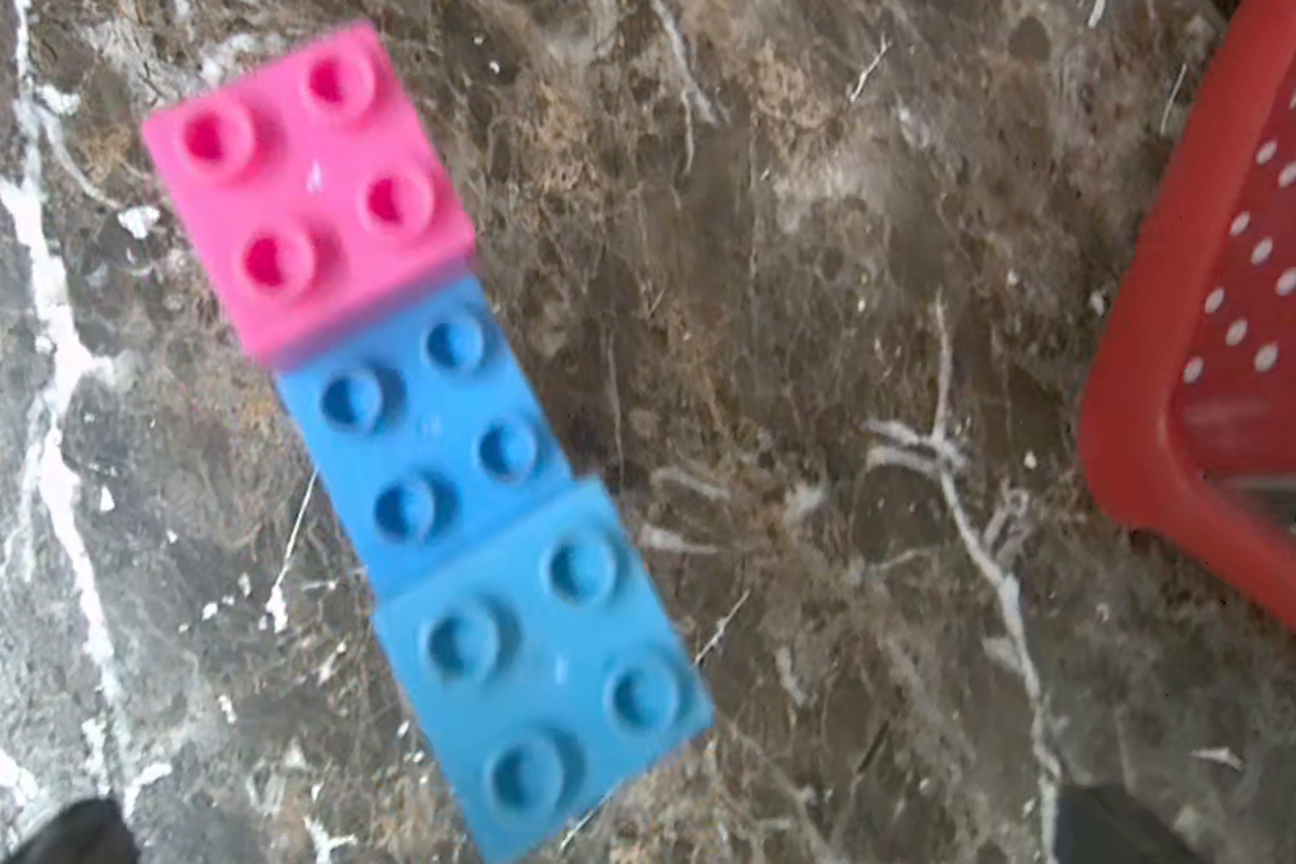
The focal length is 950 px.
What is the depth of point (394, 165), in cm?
11.9
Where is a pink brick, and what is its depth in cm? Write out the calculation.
Location: (304, 180)
Edge pixels: (252, 74), (372, 314)
Span in the image = √((372 − 252)² + (314 − 74)²) = 268 px
Physical span ≈ 3.2 cm
Distance from the camera = focal length × physical span / span in the image = 950 × 3.2 / 268 = 11.3 cm
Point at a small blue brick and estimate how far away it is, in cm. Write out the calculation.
Location: (547, 677)
Edge pixels: (425, 733), (663, 611)
Span in the image = √((663 − 425)² + (733 − 611)²) = 267 px
Physical span ≈ 3.1 cm
Distance from the camera = focal length × physical span / span in the image = 950 × 3.1 / 267 = 11.0 cm
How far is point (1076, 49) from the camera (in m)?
0.326
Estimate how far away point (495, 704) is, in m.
0.111
